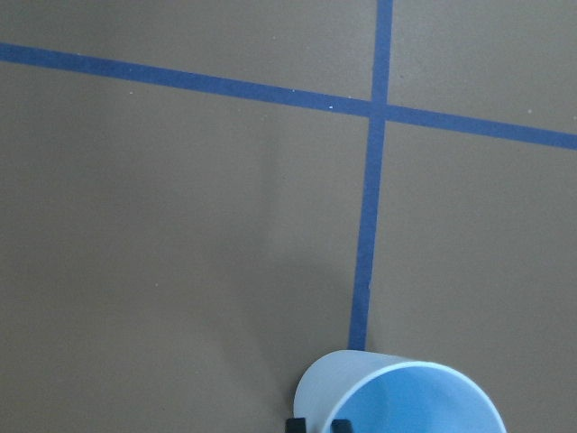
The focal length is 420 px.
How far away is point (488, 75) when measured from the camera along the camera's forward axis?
0.849 feet

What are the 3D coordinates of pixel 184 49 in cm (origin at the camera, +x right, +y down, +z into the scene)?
(-5.9, -9.5, 23.6)

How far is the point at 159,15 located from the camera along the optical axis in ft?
0.772

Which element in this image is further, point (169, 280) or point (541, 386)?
point (541, 386)

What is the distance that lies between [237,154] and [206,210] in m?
0.036

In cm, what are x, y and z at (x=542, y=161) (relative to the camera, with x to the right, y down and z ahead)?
(15.7, -3.5, 25.9)

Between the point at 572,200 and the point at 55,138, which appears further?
the point at 572,200

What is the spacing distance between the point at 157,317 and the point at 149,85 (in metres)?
0.127

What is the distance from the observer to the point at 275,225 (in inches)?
9.19

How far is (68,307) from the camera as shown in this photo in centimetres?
21.6

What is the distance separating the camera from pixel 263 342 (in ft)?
0.745

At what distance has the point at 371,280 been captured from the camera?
0.781 feet

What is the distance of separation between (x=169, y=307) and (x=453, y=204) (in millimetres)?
172

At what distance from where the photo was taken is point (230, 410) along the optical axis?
0.727 feet

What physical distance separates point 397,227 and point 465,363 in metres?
0.087

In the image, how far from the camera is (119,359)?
21.7cm
